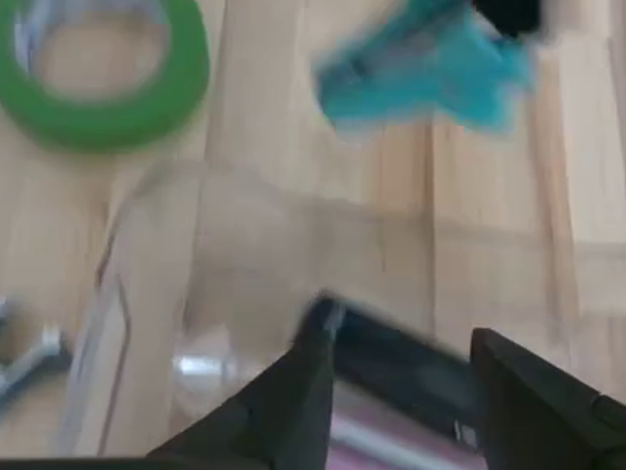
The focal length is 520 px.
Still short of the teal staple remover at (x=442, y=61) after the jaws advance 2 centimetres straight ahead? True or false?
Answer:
True.
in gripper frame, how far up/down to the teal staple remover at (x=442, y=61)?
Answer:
Up: 5.7 centimetres.
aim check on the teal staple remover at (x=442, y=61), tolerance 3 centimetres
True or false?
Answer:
False.
